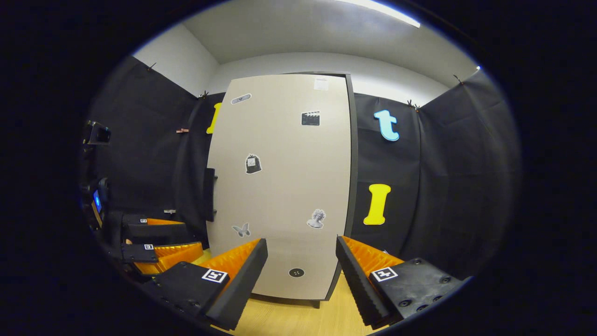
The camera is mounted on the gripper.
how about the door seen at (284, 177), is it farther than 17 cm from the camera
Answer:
yes
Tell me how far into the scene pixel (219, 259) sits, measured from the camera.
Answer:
approximately 8.9 cm
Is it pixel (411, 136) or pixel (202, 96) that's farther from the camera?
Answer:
pixel (202, 96)
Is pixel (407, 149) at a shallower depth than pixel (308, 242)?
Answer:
no
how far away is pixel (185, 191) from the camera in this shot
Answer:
approximately 93.3 cm
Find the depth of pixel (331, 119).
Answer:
approximately 34.5 cm
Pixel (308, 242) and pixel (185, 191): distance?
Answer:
approximately 111.2 cm
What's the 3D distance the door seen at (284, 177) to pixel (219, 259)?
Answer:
approximately 26.4 cm
